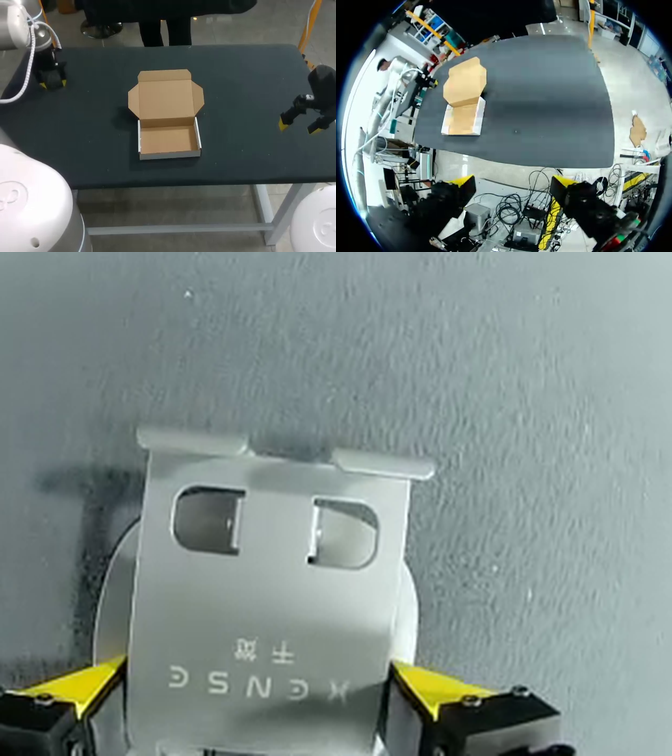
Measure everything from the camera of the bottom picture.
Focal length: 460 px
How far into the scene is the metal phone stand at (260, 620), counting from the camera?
About 9.3 cm.

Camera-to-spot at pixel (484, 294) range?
About 13.1 cm.

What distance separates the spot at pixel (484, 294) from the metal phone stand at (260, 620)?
About 11.7 cm.

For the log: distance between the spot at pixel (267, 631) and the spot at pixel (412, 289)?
About 10.4 cm.

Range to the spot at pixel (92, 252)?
About 11.0 cm.

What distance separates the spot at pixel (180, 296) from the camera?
About 11.4 cm.

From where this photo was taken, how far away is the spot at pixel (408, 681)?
About 9.2 cm.

